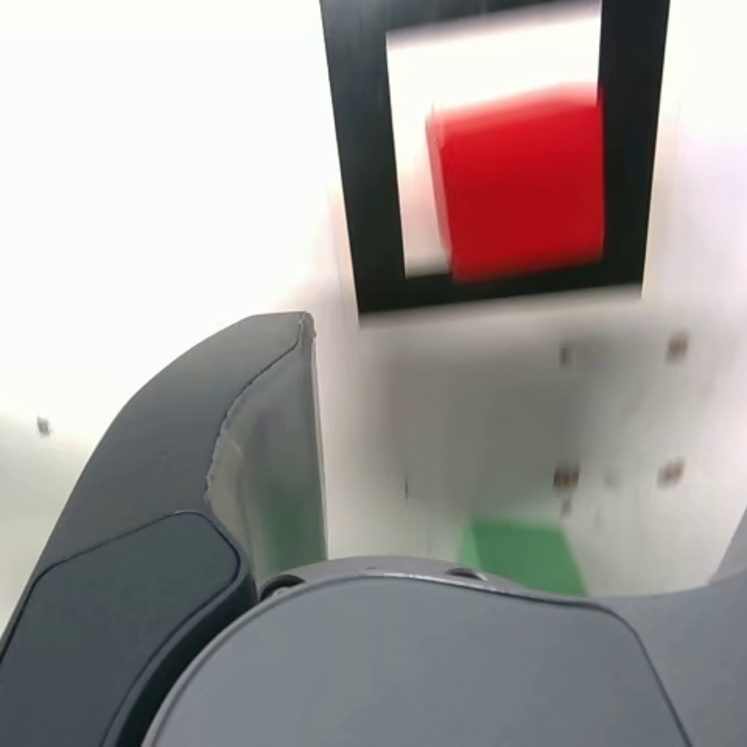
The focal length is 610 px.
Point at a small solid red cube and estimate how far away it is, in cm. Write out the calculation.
Pixel: (515, 164)
Opposite edges: (436, 197), (603, 173)
Apparent size = sqrt((603 - 436)^2 + (197 - 173)^2) = 169 px
Real size: about 4.3 cm
Depth = focal length * real size / apparent size = 610 * 4.3 / 169 = 15.5 cm
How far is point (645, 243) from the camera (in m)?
0.200
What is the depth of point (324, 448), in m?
0.248
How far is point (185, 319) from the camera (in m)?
0.228
